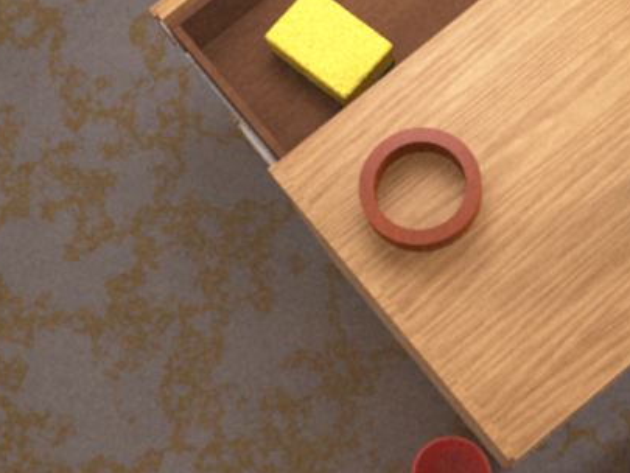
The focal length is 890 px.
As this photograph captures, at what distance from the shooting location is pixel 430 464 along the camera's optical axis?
3.183ft

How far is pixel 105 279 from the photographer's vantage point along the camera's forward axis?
3.750ft

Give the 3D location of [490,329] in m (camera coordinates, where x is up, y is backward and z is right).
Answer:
(-0.074, -0.700, 0.141)

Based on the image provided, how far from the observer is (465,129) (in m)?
0.752

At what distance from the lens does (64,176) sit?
1195mm

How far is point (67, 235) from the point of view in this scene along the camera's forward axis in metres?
1.170

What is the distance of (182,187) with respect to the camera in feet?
3.797

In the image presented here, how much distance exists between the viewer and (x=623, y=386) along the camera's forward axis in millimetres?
979

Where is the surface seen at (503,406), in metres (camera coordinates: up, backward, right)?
(-0.133, -0.681, 0.148)

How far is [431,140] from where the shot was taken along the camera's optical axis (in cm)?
72.9

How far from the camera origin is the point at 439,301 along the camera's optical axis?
715 mm
